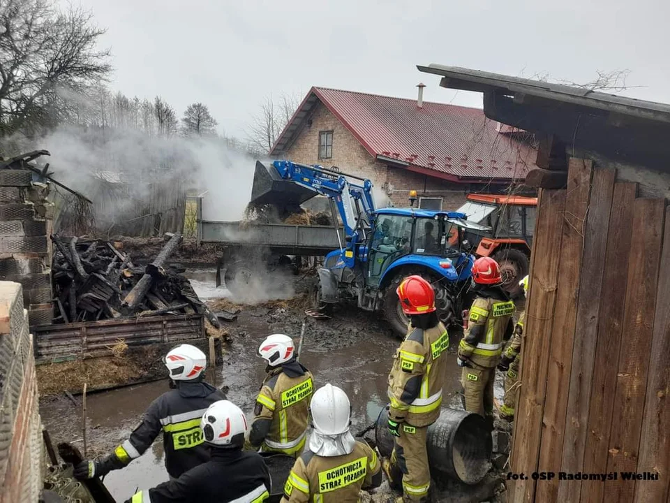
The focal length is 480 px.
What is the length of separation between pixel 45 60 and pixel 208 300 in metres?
14.0

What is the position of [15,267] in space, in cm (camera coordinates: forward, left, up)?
(648, 435, -21)

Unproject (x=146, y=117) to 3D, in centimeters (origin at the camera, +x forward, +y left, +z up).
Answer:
(4756, 1876, 1333)

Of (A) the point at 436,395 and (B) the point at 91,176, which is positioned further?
(B) the point at 91,176

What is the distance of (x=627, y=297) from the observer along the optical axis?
239cm

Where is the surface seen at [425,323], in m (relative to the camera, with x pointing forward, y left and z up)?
(3.84, -0.73, -0.58)

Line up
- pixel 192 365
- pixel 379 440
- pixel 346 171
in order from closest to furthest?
pixel 192 365 → pixel 379 440 → pixel 346 171

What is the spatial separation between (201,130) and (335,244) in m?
40.3

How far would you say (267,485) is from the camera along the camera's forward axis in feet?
8.82

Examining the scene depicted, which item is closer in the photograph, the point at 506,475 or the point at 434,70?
the point at 434,70

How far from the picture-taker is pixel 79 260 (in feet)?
26.1

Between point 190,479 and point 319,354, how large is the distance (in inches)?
226

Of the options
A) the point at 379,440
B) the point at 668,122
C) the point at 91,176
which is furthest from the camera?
the point at 91,176

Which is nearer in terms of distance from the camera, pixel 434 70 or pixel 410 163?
pixel 434 70

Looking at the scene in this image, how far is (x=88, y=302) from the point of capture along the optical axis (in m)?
7.45

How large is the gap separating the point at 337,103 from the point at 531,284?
56.8 feet

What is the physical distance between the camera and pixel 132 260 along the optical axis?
399 inches

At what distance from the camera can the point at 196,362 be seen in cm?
338

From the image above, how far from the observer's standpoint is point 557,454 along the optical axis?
2.88 m

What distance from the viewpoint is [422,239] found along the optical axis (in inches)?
346

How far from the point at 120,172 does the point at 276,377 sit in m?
16.6

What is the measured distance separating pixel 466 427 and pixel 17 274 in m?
6.07

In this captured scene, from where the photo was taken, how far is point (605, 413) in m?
2.54
